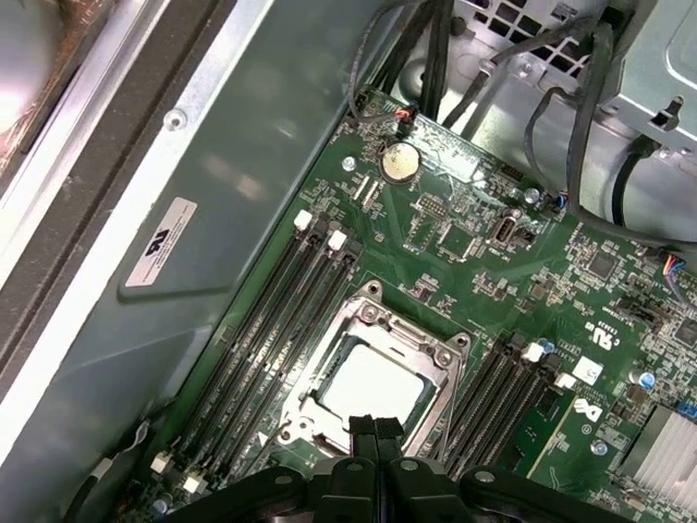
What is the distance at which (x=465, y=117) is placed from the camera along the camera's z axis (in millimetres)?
250

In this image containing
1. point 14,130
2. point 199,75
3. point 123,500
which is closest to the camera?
point 199,75

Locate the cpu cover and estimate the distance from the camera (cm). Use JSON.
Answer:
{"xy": [438, 361], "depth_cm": 22.7}

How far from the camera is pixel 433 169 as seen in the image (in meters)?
0.235

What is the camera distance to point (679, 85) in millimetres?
151

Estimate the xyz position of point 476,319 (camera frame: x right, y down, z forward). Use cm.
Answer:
(7.0, 2.9, 23.4)

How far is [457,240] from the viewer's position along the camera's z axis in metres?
0.235

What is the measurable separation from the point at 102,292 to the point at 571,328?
0.225m

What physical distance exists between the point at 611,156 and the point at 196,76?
241mm

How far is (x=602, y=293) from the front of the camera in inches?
9.11

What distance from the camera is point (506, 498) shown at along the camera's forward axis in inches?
3.79

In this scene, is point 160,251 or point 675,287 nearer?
point 160,251

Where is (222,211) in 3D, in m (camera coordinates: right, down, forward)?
(-0.047, -0.021, 0.162)

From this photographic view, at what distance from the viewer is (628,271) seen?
0.758 feet

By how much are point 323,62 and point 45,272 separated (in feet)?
0.425

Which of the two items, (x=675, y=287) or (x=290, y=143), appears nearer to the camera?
(x=290, y=143)

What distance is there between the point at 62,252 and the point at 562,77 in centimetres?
25.9

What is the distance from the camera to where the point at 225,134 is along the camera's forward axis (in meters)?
0.129
